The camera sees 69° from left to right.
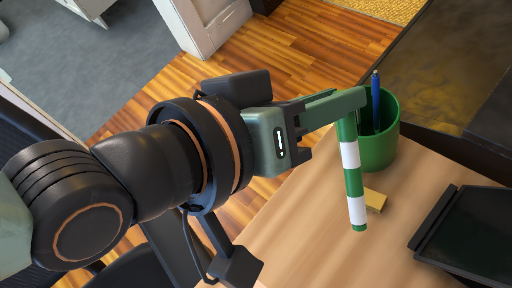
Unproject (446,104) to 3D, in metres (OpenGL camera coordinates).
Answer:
(0.282, 0.059, -0.556)

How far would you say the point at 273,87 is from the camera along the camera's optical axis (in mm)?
1674

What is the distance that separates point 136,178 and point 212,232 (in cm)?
7.0

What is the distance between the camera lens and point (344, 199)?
52.8 centimetres

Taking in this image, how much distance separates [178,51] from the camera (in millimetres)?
1987

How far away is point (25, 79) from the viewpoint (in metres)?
2.248

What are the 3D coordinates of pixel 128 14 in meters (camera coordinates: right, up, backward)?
(-0.783, 0.796, -2.306)

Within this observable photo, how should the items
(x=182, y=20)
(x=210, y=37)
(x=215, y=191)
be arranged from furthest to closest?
(x=210, y=37)
(x=182, y=20)
(x=215, y=191)

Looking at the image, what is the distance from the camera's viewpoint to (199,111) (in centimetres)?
19.9

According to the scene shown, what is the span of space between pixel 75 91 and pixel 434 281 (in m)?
2.056

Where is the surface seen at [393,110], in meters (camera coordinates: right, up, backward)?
(0.184, 0.045, -0.502)

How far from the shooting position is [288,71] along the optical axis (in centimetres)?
169.9

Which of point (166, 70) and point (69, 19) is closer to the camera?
point (166, 70)

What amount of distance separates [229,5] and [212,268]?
176.9 centimetres

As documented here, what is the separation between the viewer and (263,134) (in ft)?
0.686

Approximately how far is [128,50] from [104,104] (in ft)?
1.237

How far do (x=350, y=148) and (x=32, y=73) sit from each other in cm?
243.6

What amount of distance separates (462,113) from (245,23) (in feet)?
5.173

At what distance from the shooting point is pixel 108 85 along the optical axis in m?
2.001

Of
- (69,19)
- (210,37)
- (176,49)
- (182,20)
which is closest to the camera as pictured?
(182,20)

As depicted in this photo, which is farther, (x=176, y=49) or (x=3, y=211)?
(x=176, y=49)

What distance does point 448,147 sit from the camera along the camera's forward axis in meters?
0.532

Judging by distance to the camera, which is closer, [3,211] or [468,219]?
[3,211]
